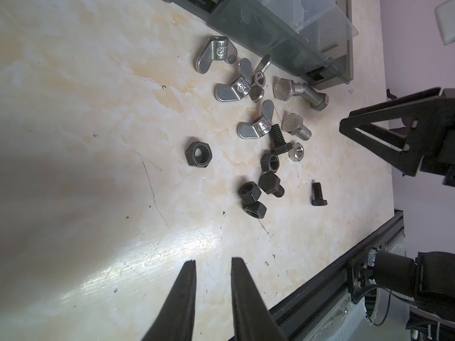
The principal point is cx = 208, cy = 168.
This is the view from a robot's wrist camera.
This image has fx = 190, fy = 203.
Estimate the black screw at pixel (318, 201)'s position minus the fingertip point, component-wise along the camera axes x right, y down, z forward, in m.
0.158, 0.001, 0.184
